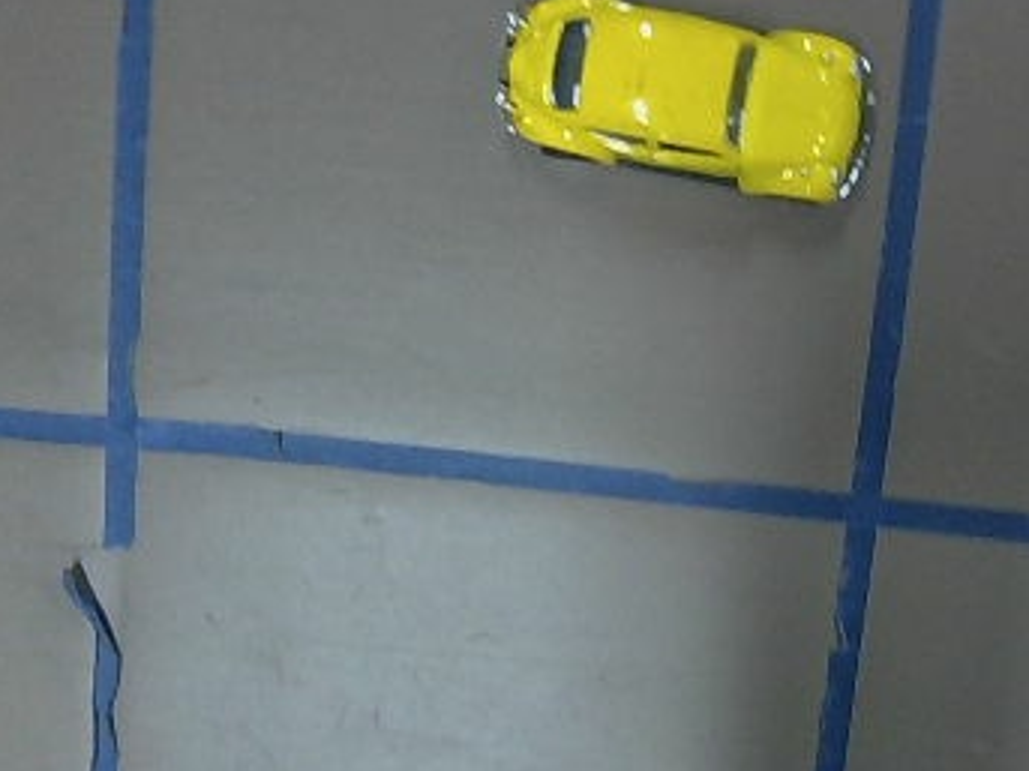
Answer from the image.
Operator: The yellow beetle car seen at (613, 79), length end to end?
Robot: 108 mm
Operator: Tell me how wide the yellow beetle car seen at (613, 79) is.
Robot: 44 mm
